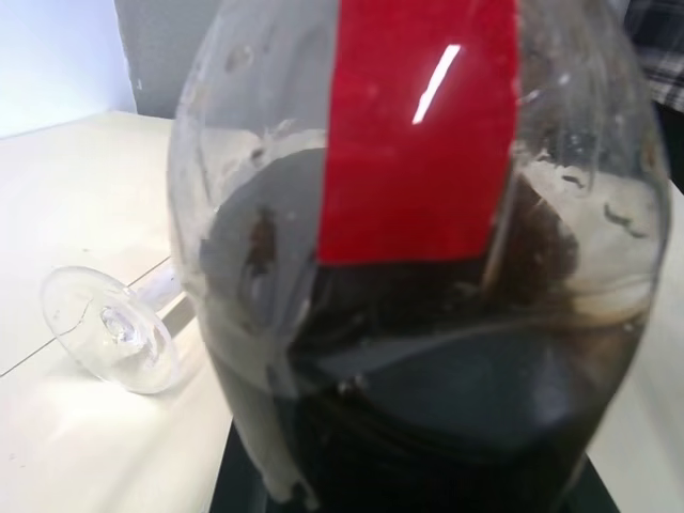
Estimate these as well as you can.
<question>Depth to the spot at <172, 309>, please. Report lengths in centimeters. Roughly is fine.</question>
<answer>Roughly 26 cm.</answer>
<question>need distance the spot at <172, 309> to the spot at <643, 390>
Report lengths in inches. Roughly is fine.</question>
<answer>The distance is about 10 in.</answer>
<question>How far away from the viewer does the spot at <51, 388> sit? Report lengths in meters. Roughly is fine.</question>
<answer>The spot at <51, 388> sits about 0.21 m away.</answer>
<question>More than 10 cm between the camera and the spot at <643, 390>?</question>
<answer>Yes</answer>
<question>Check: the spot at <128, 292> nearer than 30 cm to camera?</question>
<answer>Yes</answer>
